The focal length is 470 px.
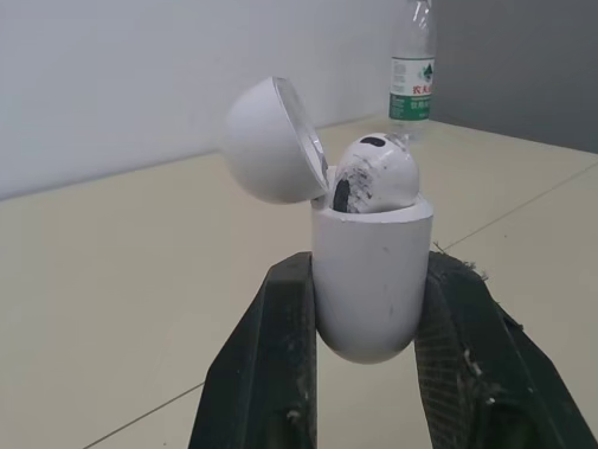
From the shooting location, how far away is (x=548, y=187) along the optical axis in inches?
20.69

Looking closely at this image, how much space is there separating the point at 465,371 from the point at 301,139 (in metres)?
0.04

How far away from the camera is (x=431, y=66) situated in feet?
2.22

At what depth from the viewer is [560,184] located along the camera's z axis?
53.8 centimetres

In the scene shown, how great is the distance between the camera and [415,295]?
78mm

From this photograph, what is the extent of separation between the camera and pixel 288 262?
86mm

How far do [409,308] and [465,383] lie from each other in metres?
0.02

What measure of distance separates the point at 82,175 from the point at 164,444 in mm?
449

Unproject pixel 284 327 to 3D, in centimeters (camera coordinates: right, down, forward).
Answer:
(-0.2, 1.5, 6.9)

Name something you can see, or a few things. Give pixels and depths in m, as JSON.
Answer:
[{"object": "case", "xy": [373, 280], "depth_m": 0.075}]

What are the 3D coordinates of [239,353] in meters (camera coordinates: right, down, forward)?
(-0.008, 0.019, 0.067)

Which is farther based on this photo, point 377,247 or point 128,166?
point 128,166

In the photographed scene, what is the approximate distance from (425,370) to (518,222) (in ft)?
1.36

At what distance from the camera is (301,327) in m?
0.07

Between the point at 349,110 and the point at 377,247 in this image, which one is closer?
the point at 377,247

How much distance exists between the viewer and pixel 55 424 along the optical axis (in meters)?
0.24

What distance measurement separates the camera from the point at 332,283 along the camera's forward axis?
78mm

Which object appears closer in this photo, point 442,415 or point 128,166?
point 442,415
